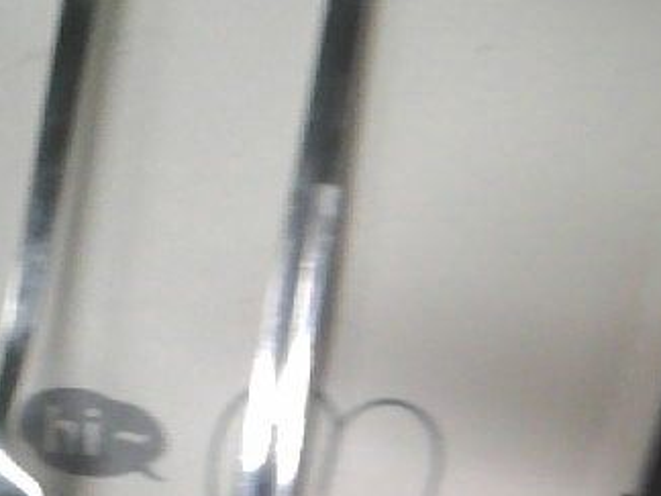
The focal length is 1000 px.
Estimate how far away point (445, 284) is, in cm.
20.3
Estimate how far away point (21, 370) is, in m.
0.211
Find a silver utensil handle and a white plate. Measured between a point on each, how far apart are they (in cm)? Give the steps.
Silver utensil handle: at (276, 419), depth ≈ 21.0 cm
White plate: at (584, 17), depth ≈ 19.2 cm
Gap across the image ≈ 10.0 cm
Depth gap = 21.0 − 19.2 = 1.8 cm
Total distance = √(gap across the image² + depth gap²) = √(10.0² + 1.8²) = 10.2 cm
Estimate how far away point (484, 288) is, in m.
0.203
